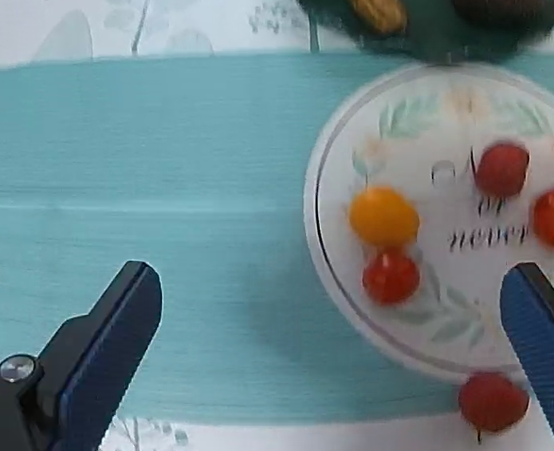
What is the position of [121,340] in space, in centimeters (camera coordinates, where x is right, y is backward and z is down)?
(-3.3, -10.0, 2.5)

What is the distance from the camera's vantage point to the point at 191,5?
33.7 cm

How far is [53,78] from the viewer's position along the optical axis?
1.042 feet

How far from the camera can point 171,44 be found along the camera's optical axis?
1.059ft

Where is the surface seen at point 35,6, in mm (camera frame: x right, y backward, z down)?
(-211, -350, -174)

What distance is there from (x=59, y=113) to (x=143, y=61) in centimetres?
7.0

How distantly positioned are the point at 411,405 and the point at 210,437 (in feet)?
0.329

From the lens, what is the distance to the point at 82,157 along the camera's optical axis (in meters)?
0.292

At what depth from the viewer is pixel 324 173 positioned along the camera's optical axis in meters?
0.279

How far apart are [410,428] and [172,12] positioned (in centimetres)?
31.5

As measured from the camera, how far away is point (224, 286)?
0.845ft

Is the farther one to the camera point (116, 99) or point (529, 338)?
point (116, 99)

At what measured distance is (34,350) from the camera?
0.247 m

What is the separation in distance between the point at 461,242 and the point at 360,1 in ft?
0.552

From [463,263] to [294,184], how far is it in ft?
0.342

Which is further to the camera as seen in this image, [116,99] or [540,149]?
[116,99]

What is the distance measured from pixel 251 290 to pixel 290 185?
0.210 ft

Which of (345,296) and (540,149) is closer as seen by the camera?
(345,296)

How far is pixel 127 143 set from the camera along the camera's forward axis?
293 mm

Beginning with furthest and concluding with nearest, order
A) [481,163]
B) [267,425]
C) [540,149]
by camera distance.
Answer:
1. [540,149]
2. [481,163]
3. [267,425]

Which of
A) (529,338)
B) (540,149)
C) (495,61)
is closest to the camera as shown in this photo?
(529,338)

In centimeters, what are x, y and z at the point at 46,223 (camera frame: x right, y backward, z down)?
(-14.0, -27.5, 0.3)

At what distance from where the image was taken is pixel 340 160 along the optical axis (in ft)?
0.924
